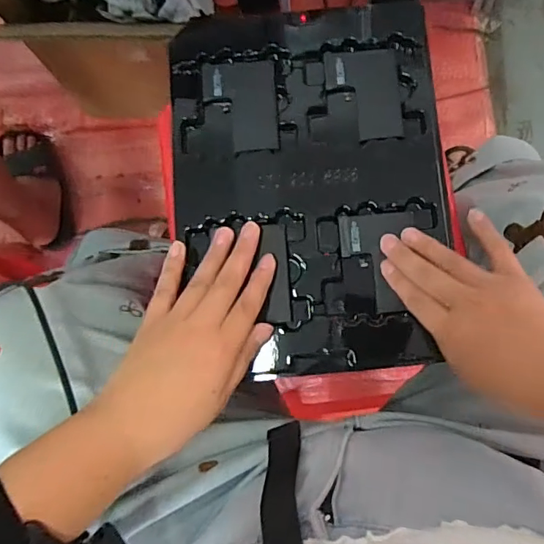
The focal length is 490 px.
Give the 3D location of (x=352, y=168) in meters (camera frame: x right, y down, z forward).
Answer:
(0.065, -0.083, 0.379)

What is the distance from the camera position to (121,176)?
43.72 inches

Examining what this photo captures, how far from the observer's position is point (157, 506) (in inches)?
14.84

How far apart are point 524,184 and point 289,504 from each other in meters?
0.367

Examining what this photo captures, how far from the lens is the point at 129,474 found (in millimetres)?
314

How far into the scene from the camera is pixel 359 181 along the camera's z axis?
37.9 cm

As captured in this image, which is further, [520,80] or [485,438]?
[520,80]

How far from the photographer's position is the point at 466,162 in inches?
23.86

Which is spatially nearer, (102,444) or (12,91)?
(102,444)

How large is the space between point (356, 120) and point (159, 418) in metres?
0.260

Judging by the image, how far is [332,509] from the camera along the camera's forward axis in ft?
0.993

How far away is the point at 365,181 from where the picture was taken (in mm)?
379

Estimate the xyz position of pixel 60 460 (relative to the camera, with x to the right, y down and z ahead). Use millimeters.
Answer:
(-116, 104, 309)

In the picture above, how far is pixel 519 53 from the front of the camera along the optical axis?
100.2 centimetres

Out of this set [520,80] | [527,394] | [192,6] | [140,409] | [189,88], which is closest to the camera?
[527,394]

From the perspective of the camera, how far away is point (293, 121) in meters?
0.396

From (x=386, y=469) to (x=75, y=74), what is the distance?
36.17 inches

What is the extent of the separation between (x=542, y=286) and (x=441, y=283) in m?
0.129

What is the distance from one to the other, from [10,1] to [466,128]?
0.838 meters

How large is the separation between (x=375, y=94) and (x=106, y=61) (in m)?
0.742

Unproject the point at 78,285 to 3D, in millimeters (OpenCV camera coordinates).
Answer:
(-167, 9, 470)

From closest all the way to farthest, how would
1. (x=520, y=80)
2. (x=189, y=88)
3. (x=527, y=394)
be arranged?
(x=527, y=394) < (x=189, y=88) < (x=520, y=80)
